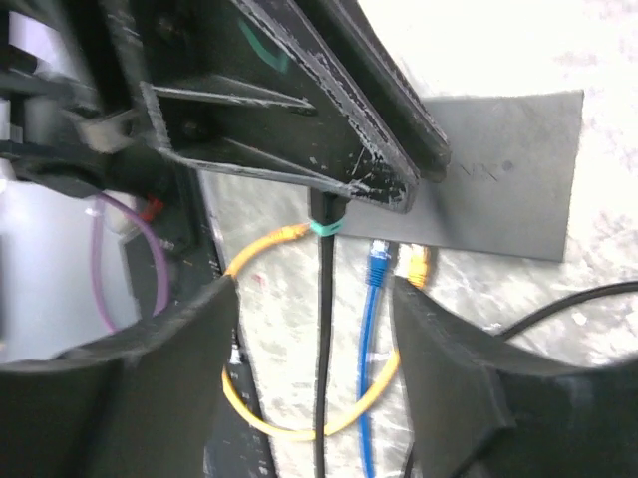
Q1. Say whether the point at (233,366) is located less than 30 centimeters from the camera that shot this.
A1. No

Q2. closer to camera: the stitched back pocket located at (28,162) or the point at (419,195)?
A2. Can't see any stitched back pocket

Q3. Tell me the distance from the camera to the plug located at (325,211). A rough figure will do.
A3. 14 centimeters

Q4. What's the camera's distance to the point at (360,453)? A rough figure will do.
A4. 29 centimeters

